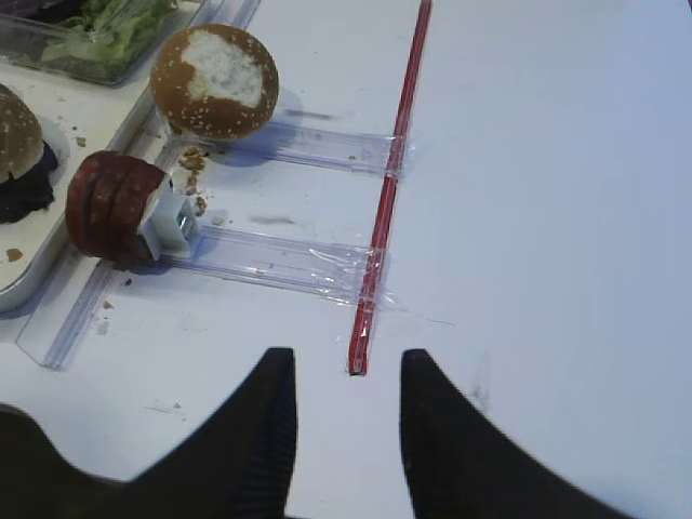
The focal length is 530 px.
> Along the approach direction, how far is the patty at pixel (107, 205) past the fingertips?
7.2 inches.
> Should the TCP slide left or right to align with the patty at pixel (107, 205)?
Left.
